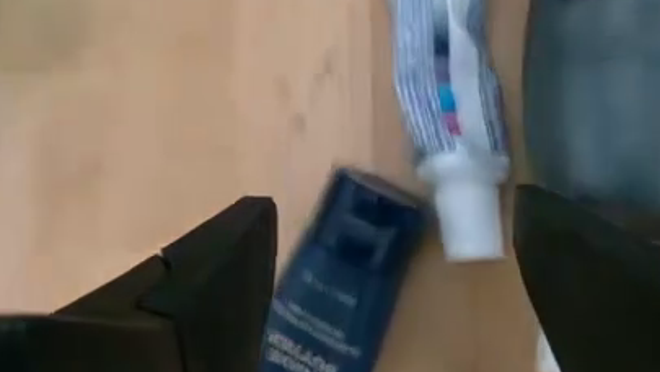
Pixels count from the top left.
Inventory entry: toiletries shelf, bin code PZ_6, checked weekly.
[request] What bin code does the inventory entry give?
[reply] The bin code given is PZ_6.
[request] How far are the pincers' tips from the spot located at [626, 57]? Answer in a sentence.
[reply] The spot located at [626, 57] lies roughly 5.7 centimeters from the fingertips.
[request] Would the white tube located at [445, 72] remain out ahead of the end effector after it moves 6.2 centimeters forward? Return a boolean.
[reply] false
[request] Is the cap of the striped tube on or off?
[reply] The cap is on.
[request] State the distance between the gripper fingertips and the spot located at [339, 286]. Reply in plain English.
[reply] Distance from the fingertips to the spot located at [339, 286]: 3.8 centimeters.
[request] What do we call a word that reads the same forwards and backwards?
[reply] A word that reads the same in both directions is called a palindrome.
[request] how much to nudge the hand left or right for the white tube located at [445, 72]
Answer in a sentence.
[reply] Measured left/right from the fingertips, the white tube located at [445, 72] sits 1.4 centimeters to the right.
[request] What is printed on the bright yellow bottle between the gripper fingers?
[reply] The bottle is dark blue, with pale lettering.
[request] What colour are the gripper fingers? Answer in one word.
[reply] Black
